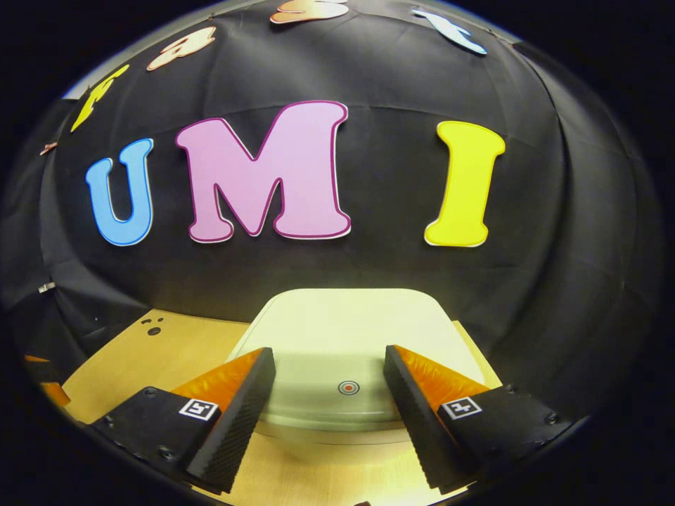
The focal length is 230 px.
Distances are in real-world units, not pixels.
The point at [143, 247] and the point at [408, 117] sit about 68.7 centimetres from each other.
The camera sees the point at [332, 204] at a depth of 39.3 centimetres.
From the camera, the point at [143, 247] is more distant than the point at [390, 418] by 33.1 centimetres.
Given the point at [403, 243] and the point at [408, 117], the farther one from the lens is the point at [403, 243].
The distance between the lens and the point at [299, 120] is 32.2 centimetres.
